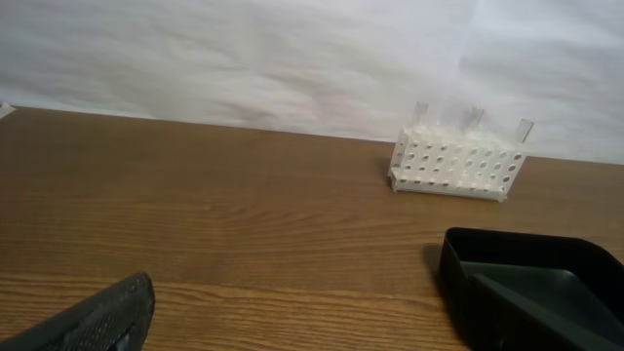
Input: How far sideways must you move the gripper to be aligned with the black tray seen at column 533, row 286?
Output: 0.243 m right.
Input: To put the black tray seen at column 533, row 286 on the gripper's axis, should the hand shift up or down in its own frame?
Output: Down.
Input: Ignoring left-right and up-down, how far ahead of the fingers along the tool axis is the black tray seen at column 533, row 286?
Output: 0.189 m.
